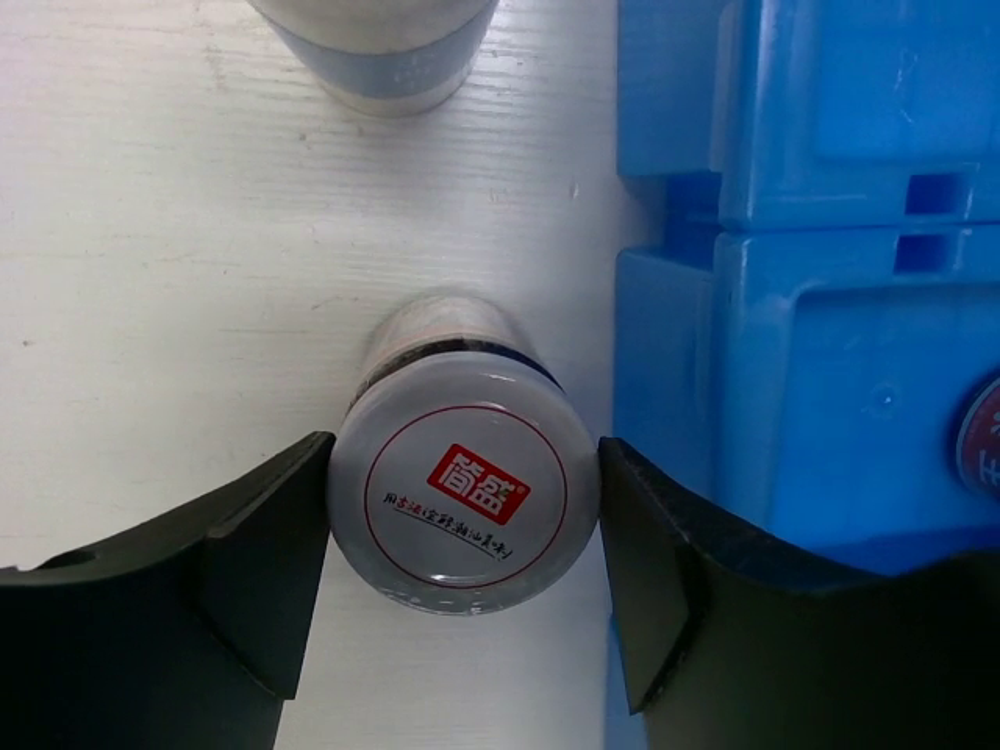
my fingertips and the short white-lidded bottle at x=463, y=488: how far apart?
about 0.7 inches
